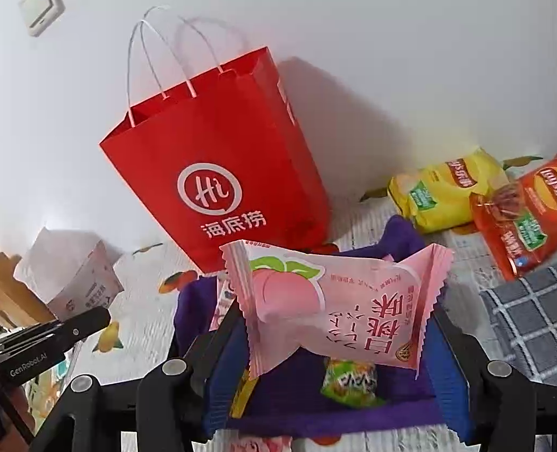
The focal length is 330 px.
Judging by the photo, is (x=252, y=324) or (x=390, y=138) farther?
(x=390, y=138)

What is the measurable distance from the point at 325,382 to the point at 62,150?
0.60 meters

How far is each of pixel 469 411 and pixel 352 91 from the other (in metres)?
0.44

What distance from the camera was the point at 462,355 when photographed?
72 mm

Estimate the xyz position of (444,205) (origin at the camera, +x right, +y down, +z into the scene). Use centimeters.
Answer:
(20.9, -2.6, 38.5)

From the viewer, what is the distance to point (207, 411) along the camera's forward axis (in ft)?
0.22

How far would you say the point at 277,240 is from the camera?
467 mm

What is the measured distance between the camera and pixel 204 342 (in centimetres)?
9.0

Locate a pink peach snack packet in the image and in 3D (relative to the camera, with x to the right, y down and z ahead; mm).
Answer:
(330, 304), at (17, 27, 111)

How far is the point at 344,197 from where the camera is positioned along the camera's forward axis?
544 mm

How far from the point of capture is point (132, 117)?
0.42 metres

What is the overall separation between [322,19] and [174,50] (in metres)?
0.21

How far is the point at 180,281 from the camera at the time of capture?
554mm

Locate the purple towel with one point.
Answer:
[330,406]

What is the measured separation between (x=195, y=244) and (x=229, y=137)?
0.655 ft

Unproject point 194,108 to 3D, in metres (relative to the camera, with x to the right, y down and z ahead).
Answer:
(-0.093, -0.124, 0.333)

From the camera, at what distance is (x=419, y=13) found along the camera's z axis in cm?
33.4

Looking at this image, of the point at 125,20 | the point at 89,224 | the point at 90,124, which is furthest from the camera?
the point at 89,224

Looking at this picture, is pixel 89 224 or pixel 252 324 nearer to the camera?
pixel 252 324

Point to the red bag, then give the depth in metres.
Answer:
(218, 169), 0.386 metres
